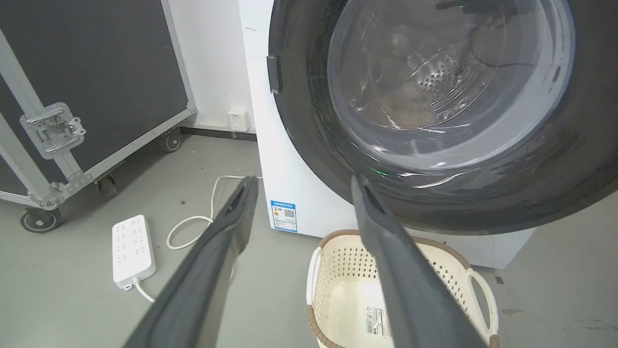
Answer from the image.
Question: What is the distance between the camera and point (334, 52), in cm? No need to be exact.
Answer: 40 centimetres

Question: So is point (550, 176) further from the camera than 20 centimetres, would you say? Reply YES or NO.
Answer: YES

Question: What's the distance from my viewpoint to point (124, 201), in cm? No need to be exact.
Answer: 87 centimetres

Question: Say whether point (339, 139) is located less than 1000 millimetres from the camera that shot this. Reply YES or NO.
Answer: YES

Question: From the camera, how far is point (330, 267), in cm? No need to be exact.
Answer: 55 centimetres

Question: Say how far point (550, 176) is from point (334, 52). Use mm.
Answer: 398 millimetres

